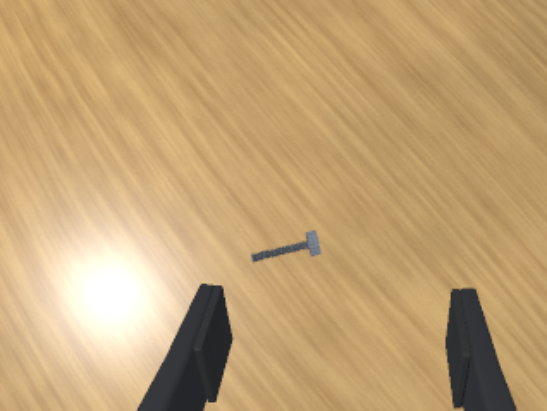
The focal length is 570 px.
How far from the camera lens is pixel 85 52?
26.1 cm

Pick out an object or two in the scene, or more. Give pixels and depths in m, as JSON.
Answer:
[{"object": "bolt", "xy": [298, 246], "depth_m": 0.218}]

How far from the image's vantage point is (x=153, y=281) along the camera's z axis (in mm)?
224

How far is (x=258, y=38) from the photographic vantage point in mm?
256

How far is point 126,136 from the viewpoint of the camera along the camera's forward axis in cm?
24.5

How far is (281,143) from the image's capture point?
238 millimetres

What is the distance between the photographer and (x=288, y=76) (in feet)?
0.815

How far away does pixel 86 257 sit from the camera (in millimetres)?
229

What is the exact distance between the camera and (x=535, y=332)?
0.677ft
